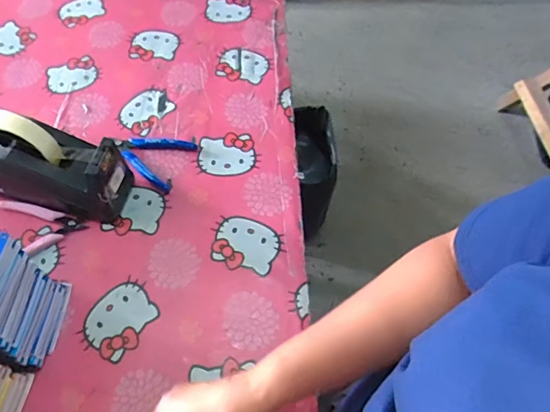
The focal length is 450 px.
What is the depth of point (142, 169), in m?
0.622
